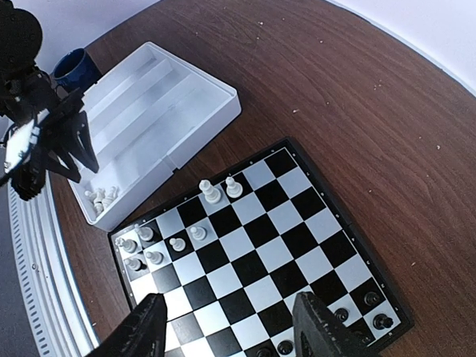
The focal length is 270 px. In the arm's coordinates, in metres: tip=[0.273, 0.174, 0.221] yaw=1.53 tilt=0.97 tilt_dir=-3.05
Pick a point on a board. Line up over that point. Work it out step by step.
Board: pixel (282, 240)
Going straight down, the gripper lands at: (267, 308)
Gap right in the image ≈ 0.021 m
Gap up in the image ≈ 0.075 m
Image right, in the arm's axes = (cos(yaw), sin(yaw)) = (cos(1.53), sin(1.53)) = (0.041, 0.999)
Image up, in the arm's axes = (-sin(yaw), cos(yaw)) = (-0.999, 0.041)
Move = gap right × image right + gap up × image up = 0.021 × (0.041, 0.999) + 0.075 × (-0.999, 0.041) = (-0.074, 0.024) m
Goal = tip + move = (0.273, 0.174) + (-0.074, 0.024) = (0.199, 0.198) m
Distance to move = √((-0.074)² + 0.024²) = 0.078 m
Lined up already (within 0.02 m)? 0.078 ≥ 0.02, so no
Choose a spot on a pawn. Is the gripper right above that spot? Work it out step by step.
Pawn: pixel (198, 232)
Going straight down, the gripper lands at: (267, 308)
Gap right in the image ≈ -0.074 m
Gap up in the image ≈ 0.090 m
Image right, in the arm's axes = (cos(yaw), sin(yaw)) = (cos(1.53), sin(1.53)) = (0.041, 0.999)
Image up, in the arm's axes = (-sin(yaw), cos(yaw)) = (-0.999, 0.041)
Move = gap right × image right + gap up × image up = -0.074 × (0.041, 0.999) + 0.090 × (-0.999, 0.041) = (-0.093, -0.070) m
Goal = tip + move = (0.273, 0.174) + (-0.093, -0.070) = (0.180, 0.104) m
Distance to move = √((-0.093)² + (-0.070)²) = 0.116 m
Lined up (within 0.02 m)? 0.116 ≥ 0.02, so no
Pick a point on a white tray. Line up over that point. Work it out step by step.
White tray: pixel (154, 110)
Going straight down, the gripper lands at: (267, 308)
Gap right in the image ≈ -0.155 m
Gap up in the image ≈ 0.293 m
Image right, in the arm's axes = (cos(yaw), sin(yaw)) = (cos(1.53), sin(1.53)) = (0.041, 0.999)
Image up, in the arm's axes = (-sin(yaw), cos(yaw)) = (-0.999, 0.041)
Move = gap right × image right + gap up × image up = -0.155 × (0.041, 0.999) + 0.293 × (-0.999, 0.041) = (-0.299, -0.143) m
Goal = tip + move = (0.273, 0.174) + (-0.299, -0.143) = (-0.026, 0.031) m
Distance to move = √((-0.299)² + (-0.143)²) = 0.331 m
Lined up already (within 0.02 m)? 0.331 ≥ 0.02, so no
